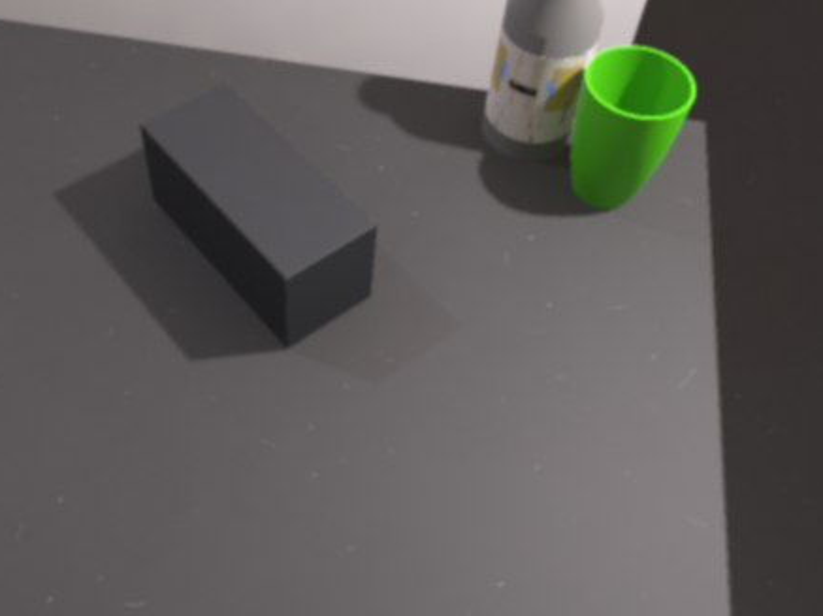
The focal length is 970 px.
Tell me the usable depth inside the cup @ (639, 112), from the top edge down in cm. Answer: 7.4 centimeters
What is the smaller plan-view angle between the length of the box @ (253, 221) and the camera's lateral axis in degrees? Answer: 49 deg
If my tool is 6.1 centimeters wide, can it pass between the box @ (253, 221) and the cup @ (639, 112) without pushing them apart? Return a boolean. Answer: True
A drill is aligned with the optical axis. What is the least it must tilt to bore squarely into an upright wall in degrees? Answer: 54 deg
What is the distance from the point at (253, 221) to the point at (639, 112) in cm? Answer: 23.6 centimeters
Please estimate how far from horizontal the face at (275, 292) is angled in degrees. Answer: 90 deg
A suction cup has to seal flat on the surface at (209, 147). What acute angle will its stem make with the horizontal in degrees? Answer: 90 deg
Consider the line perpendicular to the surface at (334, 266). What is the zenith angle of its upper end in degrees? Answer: 90 deg
